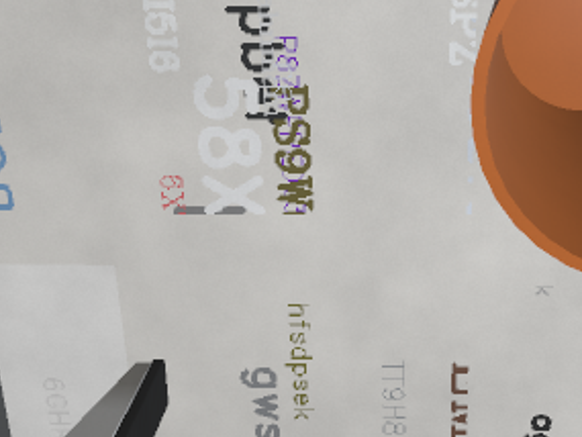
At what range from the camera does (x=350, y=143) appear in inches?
10.88

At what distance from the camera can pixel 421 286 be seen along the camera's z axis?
11.56 inches

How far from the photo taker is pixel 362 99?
270 millimetres

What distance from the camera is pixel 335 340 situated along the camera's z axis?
307 millimetres

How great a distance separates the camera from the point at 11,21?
0.28 m
